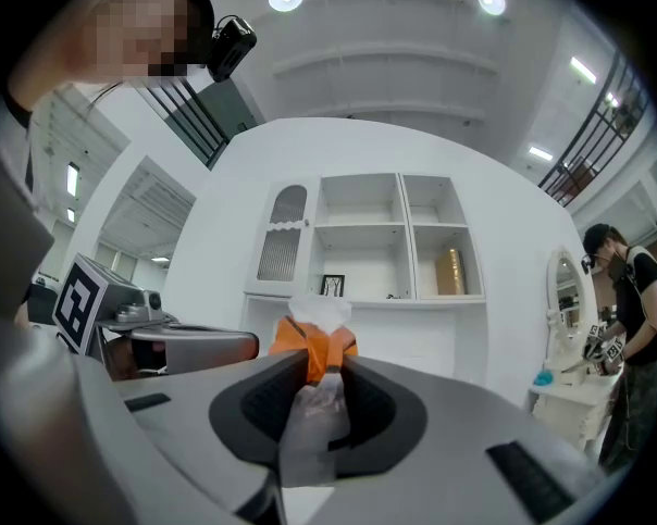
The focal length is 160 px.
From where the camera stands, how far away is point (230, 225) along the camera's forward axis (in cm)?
118.9

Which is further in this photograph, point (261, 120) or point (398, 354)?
point (261, 120)

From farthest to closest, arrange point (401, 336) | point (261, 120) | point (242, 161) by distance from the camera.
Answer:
point (261, 120) → point (242, 161) → point (401, 336)

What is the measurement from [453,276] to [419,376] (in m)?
0.734

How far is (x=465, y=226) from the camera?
0.565m

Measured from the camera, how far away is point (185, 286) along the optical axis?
42.85 inches

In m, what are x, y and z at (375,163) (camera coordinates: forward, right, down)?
(1.089, 0.350, -0.732)

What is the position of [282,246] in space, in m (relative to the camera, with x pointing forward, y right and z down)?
(0.701, -0.202, -0.072)

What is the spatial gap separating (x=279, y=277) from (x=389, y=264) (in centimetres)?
54.4

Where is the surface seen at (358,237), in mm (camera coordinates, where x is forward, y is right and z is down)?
(760, 141, -118)

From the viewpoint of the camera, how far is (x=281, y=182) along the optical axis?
0.855 metres

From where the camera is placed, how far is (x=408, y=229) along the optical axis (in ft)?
2.018

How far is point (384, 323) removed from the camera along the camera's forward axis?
0.720 metres

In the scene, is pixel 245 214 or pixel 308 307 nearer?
pixel 308 307

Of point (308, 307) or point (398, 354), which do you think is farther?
point (398, 354)

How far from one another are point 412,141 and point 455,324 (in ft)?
4.597

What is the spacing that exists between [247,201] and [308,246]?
0.930 m

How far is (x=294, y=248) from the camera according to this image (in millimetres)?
684

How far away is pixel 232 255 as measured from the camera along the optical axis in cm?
106.4

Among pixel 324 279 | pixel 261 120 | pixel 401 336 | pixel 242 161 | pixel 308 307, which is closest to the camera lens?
pixel 308 307

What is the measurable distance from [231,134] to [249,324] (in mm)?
3113

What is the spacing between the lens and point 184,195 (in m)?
1.450

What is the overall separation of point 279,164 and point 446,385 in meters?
1.679
